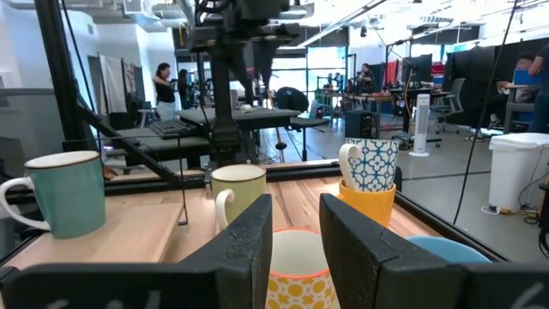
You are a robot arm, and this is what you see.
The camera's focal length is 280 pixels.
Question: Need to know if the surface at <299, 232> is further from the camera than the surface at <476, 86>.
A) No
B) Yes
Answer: A

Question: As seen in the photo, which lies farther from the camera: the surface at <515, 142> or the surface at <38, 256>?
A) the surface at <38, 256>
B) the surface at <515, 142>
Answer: B

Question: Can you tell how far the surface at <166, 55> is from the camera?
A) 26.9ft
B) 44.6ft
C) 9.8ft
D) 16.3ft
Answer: D

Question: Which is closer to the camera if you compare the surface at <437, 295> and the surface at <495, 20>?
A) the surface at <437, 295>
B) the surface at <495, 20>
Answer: A

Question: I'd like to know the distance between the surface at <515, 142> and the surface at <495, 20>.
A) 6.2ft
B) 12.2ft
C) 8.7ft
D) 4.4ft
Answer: B

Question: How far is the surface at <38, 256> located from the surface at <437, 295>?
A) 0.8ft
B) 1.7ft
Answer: B

